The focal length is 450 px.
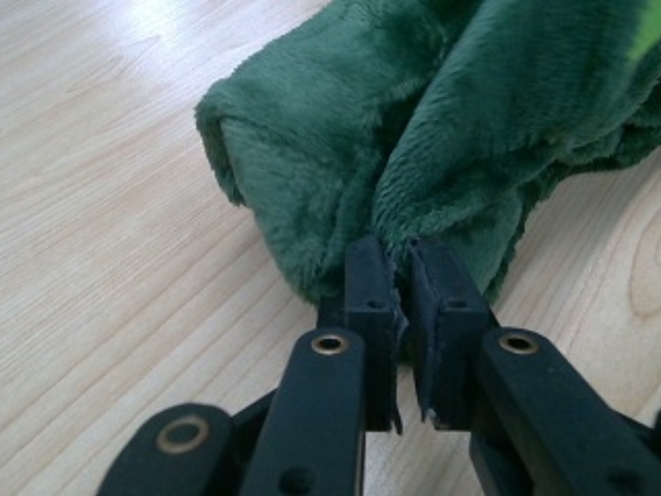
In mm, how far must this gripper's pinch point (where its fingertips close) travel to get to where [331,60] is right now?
63

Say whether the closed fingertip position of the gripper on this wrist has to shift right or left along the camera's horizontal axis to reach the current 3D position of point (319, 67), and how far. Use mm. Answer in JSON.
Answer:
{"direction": "left", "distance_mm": 18}

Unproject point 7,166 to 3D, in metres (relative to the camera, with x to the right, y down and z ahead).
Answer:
(-0.152, -0.039, 0.217)

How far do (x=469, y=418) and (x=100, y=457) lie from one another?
4.42 inches

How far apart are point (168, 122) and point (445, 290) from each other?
18.3 centimetres

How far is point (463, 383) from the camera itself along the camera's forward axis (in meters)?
0.077

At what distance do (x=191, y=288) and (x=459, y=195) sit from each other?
102mm

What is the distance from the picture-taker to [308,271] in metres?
0.108

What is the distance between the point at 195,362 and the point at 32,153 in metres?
0.149

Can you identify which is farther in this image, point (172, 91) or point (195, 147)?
point (172, 91)

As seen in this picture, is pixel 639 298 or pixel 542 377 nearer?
pixel 542 377

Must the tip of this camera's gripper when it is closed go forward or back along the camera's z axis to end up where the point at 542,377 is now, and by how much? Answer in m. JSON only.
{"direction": "back", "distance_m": 0.052}

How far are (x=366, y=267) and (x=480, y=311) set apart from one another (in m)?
0.024

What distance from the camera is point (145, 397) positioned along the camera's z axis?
142 millimetres

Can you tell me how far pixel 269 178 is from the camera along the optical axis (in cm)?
11.1

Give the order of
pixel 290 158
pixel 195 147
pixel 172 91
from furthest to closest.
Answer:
pixel 172 91 → pixel 195 147 → pixel 290 158

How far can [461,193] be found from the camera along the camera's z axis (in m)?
0.105

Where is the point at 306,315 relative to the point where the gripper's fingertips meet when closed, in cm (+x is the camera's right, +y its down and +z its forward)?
(-2.2, 1.5, 3.6)

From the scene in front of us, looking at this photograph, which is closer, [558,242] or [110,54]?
[558,242]

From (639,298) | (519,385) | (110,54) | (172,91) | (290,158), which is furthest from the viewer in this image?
(110,54)

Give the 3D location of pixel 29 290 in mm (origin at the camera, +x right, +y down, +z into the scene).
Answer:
(-113, 16, 173)

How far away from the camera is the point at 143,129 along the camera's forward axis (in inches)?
8.60

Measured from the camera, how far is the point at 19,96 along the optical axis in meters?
0.251

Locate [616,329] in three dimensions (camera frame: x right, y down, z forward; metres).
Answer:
(0.086, 0.024, 0.130)

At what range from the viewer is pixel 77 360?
0.501 feet

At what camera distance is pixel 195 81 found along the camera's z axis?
0.235 metres

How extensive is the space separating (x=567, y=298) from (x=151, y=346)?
0.136 metres
